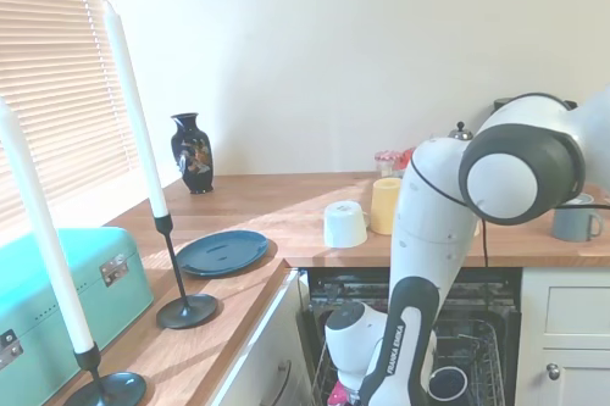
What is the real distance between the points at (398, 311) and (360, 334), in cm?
14.5
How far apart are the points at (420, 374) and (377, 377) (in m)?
0.063
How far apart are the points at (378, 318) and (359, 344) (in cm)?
5.1
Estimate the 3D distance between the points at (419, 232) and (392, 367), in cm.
19.8
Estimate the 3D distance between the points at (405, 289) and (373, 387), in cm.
16.8
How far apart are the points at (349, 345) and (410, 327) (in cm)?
15.7
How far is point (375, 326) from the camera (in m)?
0.779
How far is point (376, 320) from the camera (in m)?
0.782
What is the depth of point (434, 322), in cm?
65.0
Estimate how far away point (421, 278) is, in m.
0.632
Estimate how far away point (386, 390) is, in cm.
69.5
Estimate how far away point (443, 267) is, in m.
0.640
